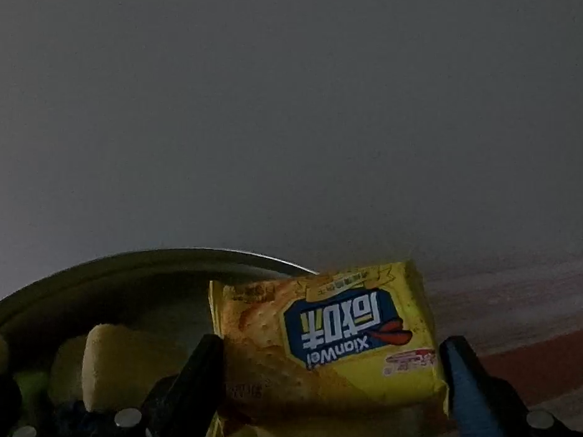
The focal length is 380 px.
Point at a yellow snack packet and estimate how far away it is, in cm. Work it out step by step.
Location: (346, 342)
Edge pixels: (320, 274), (335, 414)
Apparent span = √((335 - 320)² + (414 - 274)²) = 141 px
Real span ≈ 4.3 cm
Distance = focal length · real span / apparent span = 380 · 4.3 / 141 = 11.6 cm
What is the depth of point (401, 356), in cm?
10.2
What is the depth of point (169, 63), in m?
0.27
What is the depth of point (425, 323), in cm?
10.6
